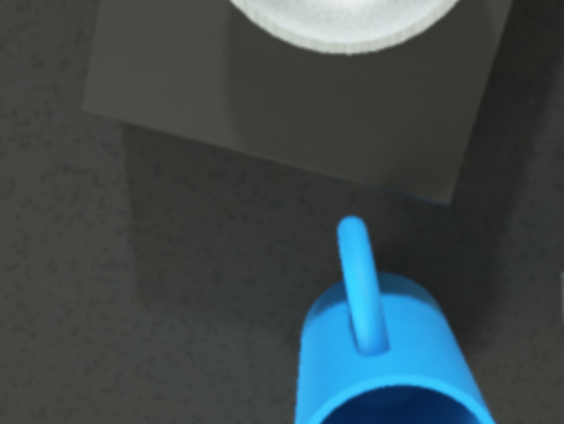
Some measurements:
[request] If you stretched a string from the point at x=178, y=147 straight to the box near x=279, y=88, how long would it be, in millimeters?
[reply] Roughly 74 millimeters in a straight line.
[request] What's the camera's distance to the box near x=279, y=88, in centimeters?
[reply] That's 25.4 centimeters.
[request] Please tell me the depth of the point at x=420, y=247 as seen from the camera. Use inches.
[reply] The depth is 12.4 inches.
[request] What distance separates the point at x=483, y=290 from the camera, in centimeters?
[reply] Roughly 31.8 centimeters from the viewpoint.
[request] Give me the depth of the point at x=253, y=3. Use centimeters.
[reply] Depth: 22.1 centimeters.
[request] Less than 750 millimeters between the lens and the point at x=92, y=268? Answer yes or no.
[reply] yes
